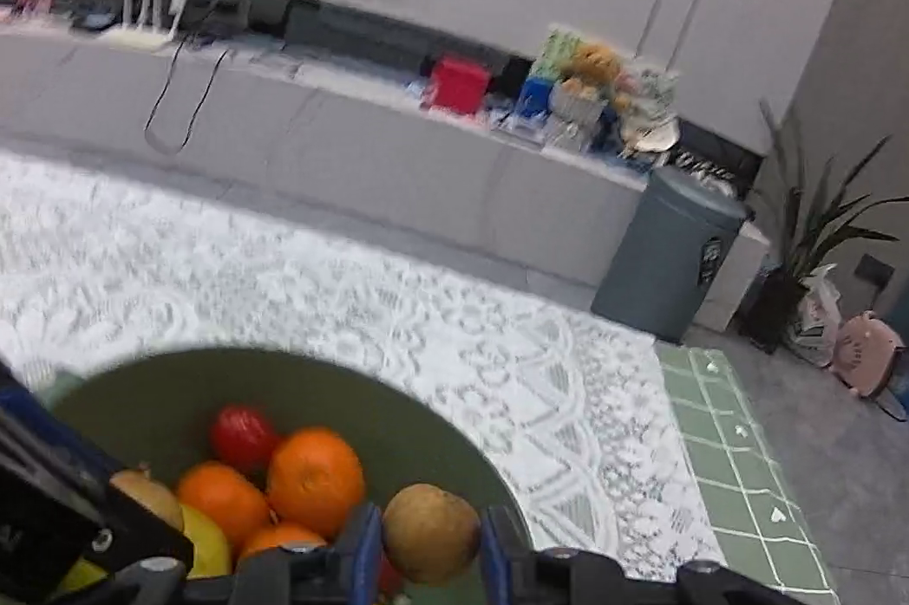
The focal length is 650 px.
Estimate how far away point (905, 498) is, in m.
1.352
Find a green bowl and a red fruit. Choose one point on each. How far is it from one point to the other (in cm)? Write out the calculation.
Green bowl: pixel (146, 412), depth ≈ 25.9 cm
Red fruit: pixel (242, 435), depth ≈ 27.4 cm
Offset in the image plane ≈ 4.1 cm
Depth offset = 27.4 - 25.9 = 1.5 cm
Total distance = sqrt(offset in the image plane^2 + depth offset^2) = sqrt(4.1^2 + 1.5^2) = 4.4 cm
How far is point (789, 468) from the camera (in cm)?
128.9
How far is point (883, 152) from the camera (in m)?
1.606
